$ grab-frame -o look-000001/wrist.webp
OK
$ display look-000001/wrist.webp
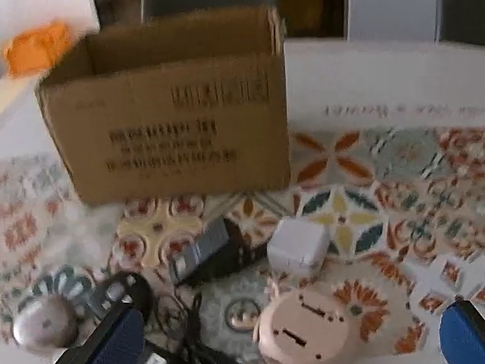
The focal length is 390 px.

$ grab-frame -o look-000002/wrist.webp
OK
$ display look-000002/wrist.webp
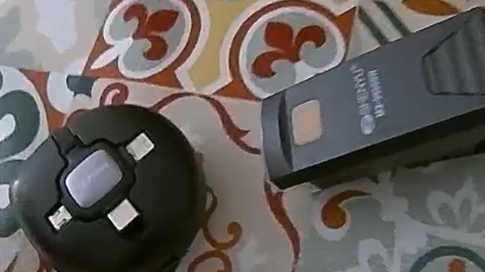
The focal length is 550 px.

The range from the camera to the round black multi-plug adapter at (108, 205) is 0.14m.
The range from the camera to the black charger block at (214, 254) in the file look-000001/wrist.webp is 0.30m.
